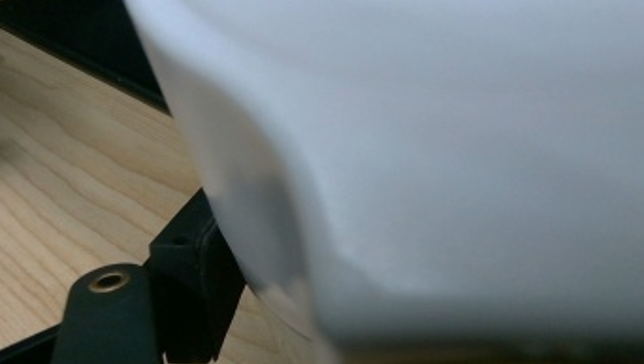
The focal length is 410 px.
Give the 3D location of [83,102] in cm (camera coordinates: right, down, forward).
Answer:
(-11.6, -3.9, 20.3)

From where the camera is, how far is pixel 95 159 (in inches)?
7.11

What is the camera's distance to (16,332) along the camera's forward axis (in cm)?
13.9

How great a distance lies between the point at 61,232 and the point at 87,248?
0.048 feet

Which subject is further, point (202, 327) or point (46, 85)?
point (46, 85)

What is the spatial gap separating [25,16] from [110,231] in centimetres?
16.5

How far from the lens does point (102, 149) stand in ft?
0.601

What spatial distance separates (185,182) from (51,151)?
6.8 cm

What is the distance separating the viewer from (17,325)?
0.461 feet

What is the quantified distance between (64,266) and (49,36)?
14.2cm

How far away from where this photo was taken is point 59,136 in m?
0.190

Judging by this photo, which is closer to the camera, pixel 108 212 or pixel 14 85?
pixel 108 212

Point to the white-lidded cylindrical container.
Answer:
(469, 132)

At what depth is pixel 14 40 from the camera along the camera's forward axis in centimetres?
24.1

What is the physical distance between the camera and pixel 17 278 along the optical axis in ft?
0.494

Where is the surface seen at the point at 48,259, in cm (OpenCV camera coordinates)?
(-10.0, 2.8, 15.4)

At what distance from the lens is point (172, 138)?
0.601ft
